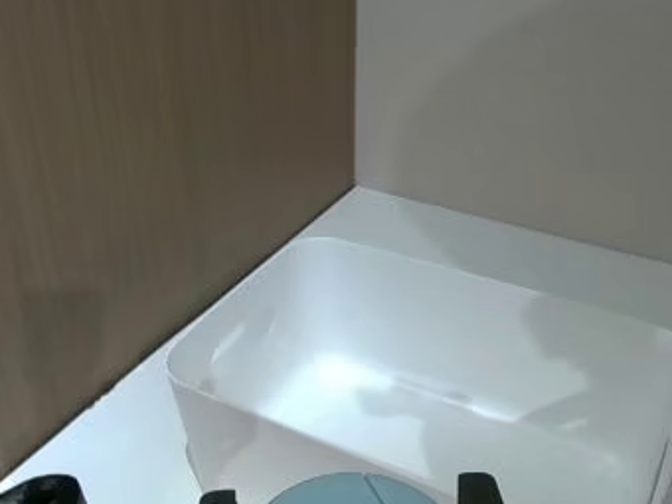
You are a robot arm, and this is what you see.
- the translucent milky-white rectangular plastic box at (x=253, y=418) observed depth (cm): 45.0
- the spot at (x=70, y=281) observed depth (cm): 56.8
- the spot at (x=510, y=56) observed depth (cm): 78.6
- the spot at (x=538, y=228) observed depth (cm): 86.1
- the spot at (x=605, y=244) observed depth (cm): 83.0
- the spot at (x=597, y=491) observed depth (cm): 55.2
